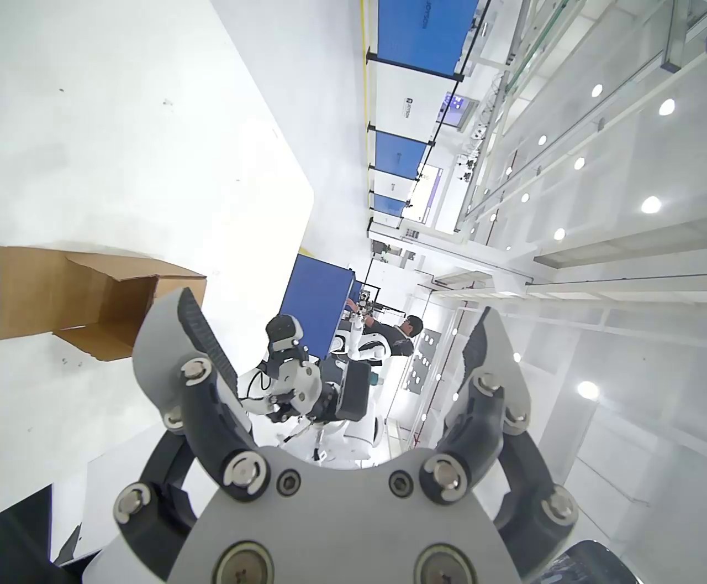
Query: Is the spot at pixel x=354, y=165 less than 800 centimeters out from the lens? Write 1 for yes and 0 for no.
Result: 1
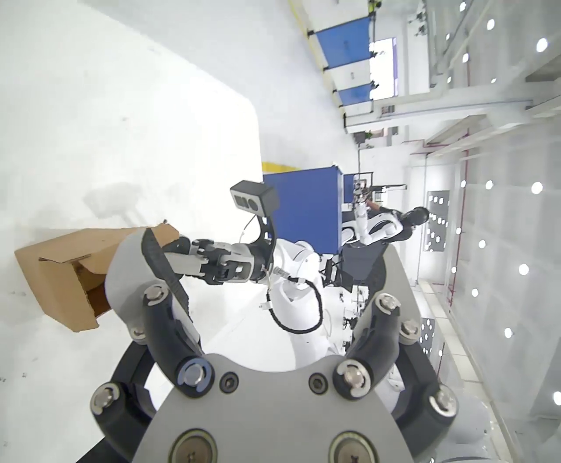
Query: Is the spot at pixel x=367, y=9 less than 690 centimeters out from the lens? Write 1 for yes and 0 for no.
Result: 1
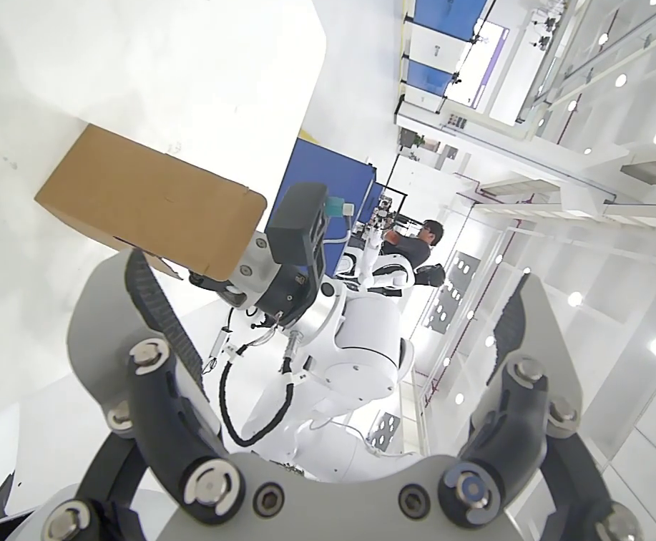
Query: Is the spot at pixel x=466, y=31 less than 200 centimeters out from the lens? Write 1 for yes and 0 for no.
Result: 0
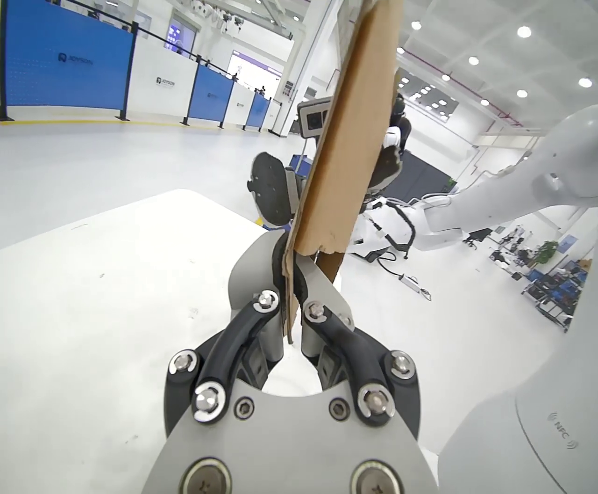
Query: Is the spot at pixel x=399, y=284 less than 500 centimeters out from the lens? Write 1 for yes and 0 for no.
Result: 1
